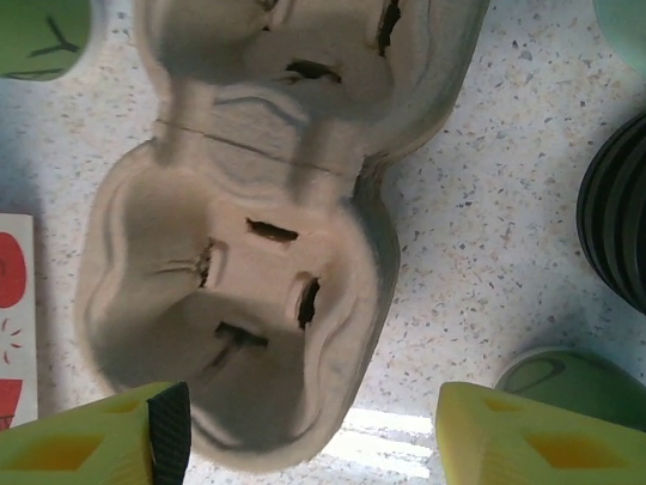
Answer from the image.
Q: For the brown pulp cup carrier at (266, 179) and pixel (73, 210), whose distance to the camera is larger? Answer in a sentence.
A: Pixel (73, 210) is the more distant one.
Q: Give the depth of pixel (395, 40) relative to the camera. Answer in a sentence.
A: It's 143 millimeters away.
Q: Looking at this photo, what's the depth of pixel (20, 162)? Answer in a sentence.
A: It's 275 millimeters away.
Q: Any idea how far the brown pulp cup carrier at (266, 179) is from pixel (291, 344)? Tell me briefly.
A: 77 millimeters or so.
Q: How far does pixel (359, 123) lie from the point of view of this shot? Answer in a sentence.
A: The depth is 135 millimeters.
